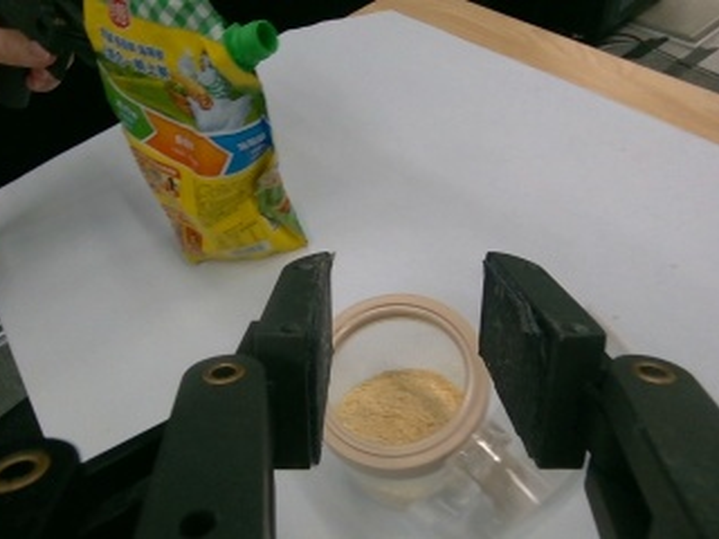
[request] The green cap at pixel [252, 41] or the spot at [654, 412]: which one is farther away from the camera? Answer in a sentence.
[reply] Checking the green cap at pixel [252, 41] against the spot at [654, 412], the farther from the camera turns out to be the green cap at pixel [252, 41].
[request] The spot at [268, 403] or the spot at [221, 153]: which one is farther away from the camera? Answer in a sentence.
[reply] Checking the spot at [268, 403] against the spot at [221, 153], the farther from the camera turns out to be the spot at [221, 153].
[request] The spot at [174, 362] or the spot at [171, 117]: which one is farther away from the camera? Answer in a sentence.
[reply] Checking the spot at [174, 362] against the spot at [171, 117], the farther from the camera turns out to be the spot at [174, 362].
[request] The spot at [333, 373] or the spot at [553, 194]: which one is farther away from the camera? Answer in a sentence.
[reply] Checking the spot at [333, 373] against the spot at [553, 194], the farther from the camera turns out to be the spot at [553, 194].
